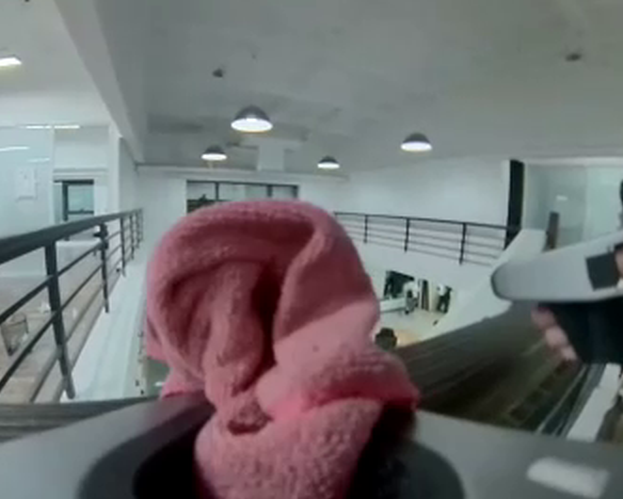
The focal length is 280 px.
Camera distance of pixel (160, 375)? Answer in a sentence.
I'd say 17.0 feet.
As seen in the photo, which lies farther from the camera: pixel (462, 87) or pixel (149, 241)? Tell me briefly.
Probably pixel (149, 241).
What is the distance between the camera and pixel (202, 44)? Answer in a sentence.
The depth is 11.1 feet.
